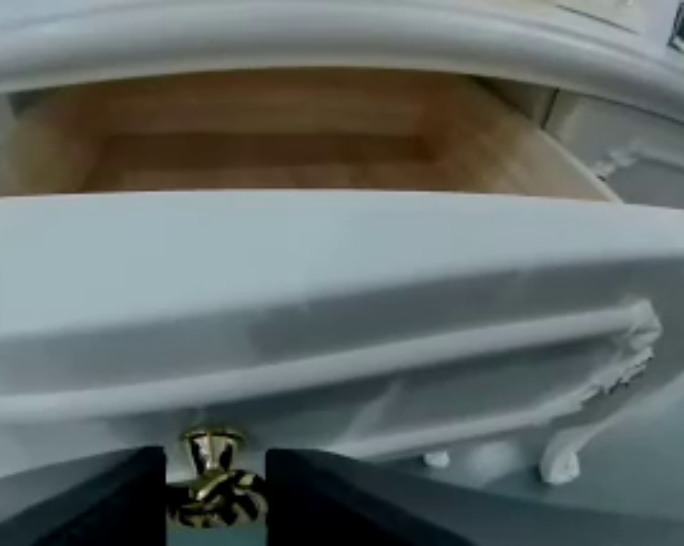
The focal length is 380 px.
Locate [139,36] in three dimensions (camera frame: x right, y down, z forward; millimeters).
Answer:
(-73, -94, 120)

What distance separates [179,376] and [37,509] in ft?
0.144

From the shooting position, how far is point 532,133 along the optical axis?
23.2 cm

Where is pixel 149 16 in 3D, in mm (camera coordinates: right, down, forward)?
(-68, -101, 118)

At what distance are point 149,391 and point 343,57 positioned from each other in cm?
15.0

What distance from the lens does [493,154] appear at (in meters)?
0.266

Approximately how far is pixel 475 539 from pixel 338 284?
0.056 m

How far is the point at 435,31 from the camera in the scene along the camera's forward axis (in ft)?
0.520

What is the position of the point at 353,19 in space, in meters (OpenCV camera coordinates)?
(0.010, -0.104, 0.146)

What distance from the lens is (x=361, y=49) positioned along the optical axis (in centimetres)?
15.5

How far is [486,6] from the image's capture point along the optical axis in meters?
0.168

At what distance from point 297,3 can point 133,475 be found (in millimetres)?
170

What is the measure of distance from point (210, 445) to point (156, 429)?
15 mm

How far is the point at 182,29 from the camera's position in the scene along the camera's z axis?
12.5 cm

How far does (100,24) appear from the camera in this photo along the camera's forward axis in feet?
0.369

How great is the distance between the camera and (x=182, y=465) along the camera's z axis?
9.0cm

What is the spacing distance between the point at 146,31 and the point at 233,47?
0.035 meters

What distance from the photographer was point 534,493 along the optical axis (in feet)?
2.576
